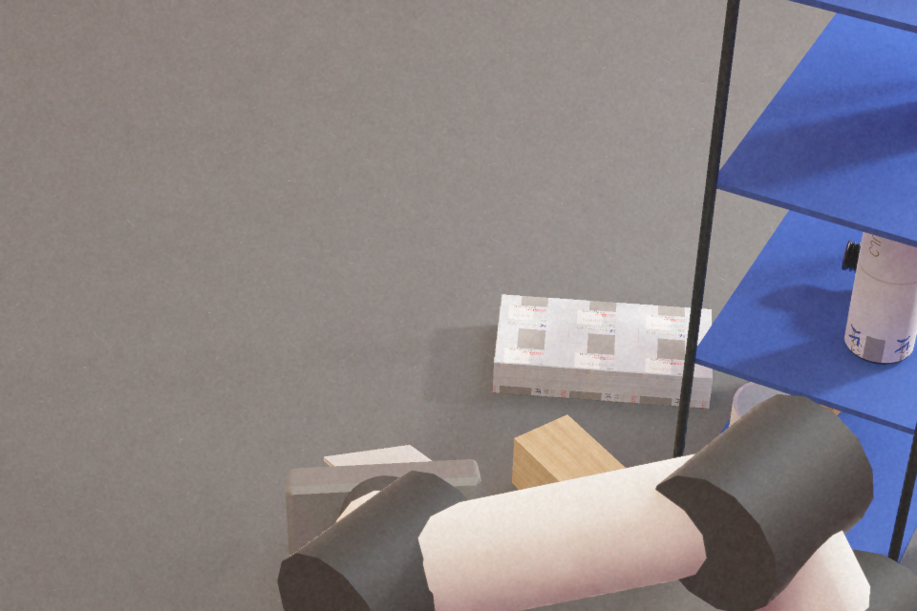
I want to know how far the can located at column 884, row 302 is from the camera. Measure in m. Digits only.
1.53
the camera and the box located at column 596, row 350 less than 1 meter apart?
No
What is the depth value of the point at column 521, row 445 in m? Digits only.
1.66
